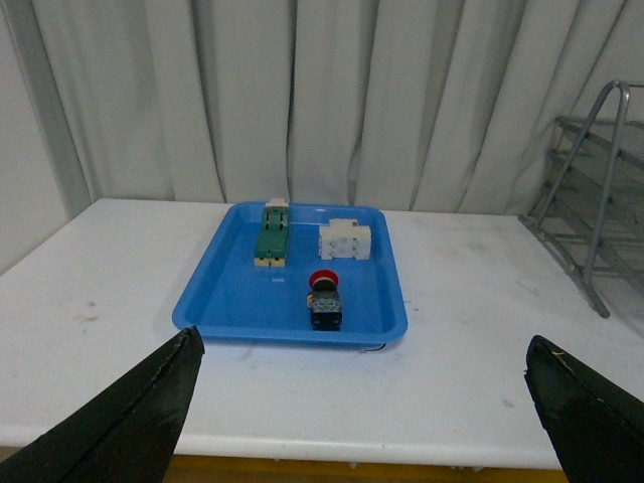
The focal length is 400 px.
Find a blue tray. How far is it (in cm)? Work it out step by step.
Pixel: (237, 301)
Opposite edges: (196, 268), (398, 279)
Size in pixels = sqrt((398 - 196)**2 + (279 - 268)**2) = 202 px
Actual size ~ 26.2 cm
Distance from the camera = focal length * actual size / size in pixels = 400 * 26.2 / 202 = 51.9 cm
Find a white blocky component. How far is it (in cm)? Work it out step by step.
Pixel: (345, 238)
Opposite edges: (319, 238), (370, 238)
Size in pixels = 370 - 319 = 51 px
Actual size ~ 7.5 cm
Distance from the camera = focal length * actual size / size in pixels = 400 * 7.5 / 51 = 58.8 cm
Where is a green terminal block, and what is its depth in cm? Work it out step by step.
Pixel: (272, 244)
Opposite edges: (259, 231), (287, 234)
Size in pixels = sqrt((287 - 259)**2 + (234 - 231)**2) = 28 px
Actual size ~ 4.3 cm
Distance from the camera = focal length * actual size / size in pixels = 400 * 4.3 / 28 = 61.4 cm
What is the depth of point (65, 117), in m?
0.652
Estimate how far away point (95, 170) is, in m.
0.714
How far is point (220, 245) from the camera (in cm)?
58.6
